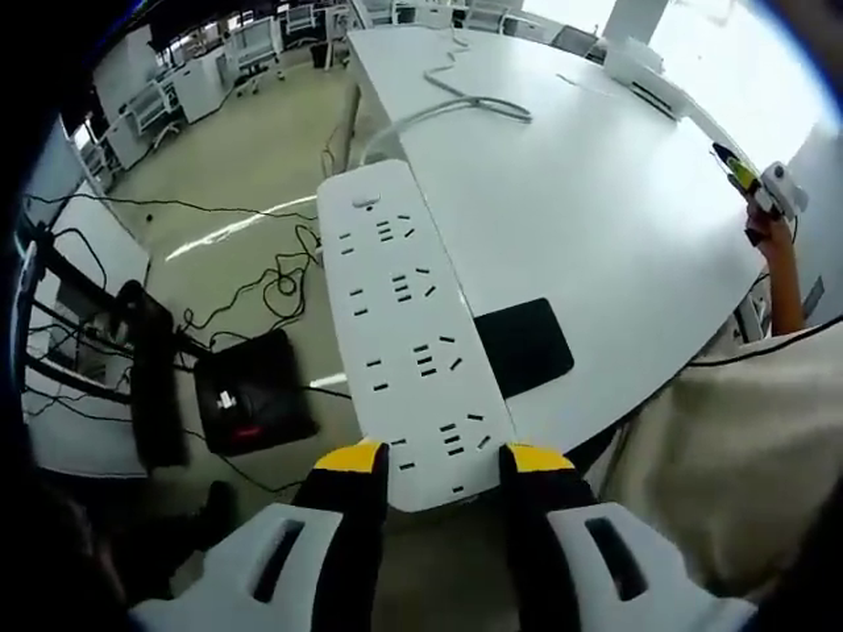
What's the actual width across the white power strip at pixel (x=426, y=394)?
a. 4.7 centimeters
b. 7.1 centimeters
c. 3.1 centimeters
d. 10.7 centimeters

b

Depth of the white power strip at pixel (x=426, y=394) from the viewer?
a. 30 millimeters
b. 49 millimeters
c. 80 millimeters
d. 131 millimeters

d

